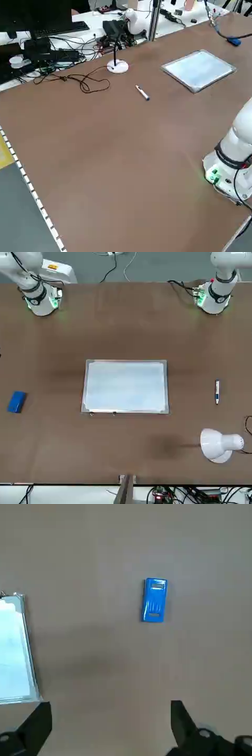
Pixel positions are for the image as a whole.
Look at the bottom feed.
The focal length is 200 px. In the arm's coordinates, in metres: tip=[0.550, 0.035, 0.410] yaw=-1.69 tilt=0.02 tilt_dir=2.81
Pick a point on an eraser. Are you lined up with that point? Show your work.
Eraser: pixel (155, 599)
Where the gripper would land: (122, 631)
Offset right in the image ≈ 0.084 m
Offset up in the image ≈ 0.084 m
Image right, in the arm's axes = (cos(yaw), sin(yaw)) = (cos(-1.69), sin(-1.69)) = (-0.119, -0.993)
Image up, in the arm's axes = (-sin(yaw), cos(yaw)) = (0.993, -0.119)
Move = offset right · image right + offset up · image up = 0.084 · (-0.119, -0.993) + 0.084 · (0.993, -0.119) = (0.073, -0.093) m
Target = tip + move = (0.550, 0.035) + (0.073, -0.093) = (0.623, -0.058) m
Distance to move = √(0.073² + (-0.093)²) = 0.118 m
Lined up (within 0.02 m)? 0.118 ≥ 0.02, so no
